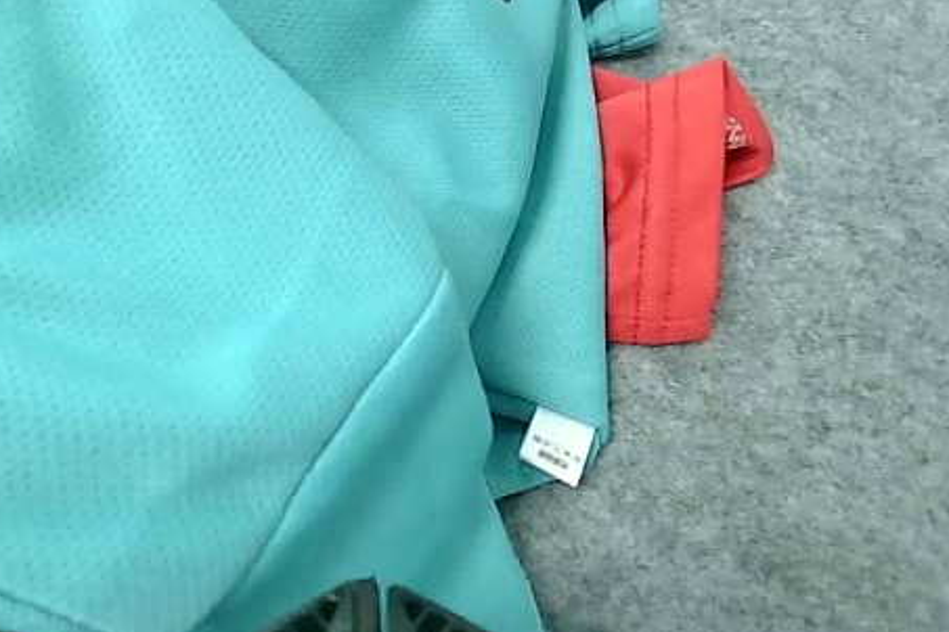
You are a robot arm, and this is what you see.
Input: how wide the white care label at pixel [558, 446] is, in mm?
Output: 13mm.
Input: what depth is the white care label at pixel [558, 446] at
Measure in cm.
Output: 19.3cm.
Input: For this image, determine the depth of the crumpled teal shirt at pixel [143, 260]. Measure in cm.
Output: 12.0cm.
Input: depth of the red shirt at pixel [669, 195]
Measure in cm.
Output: 21.0cm.
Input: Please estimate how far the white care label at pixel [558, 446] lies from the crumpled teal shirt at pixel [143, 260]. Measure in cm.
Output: 9.9cm.
